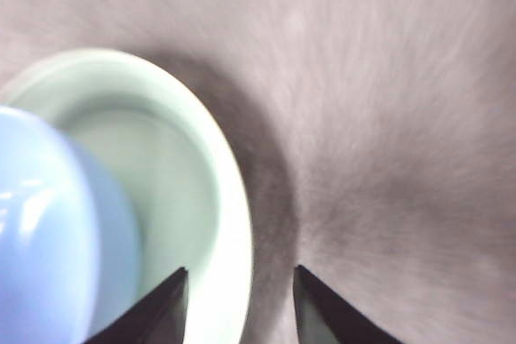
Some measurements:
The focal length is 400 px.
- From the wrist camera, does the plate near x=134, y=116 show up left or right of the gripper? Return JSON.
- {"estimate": "left"}
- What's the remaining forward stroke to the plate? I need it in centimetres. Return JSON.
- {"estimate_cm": 11.3}
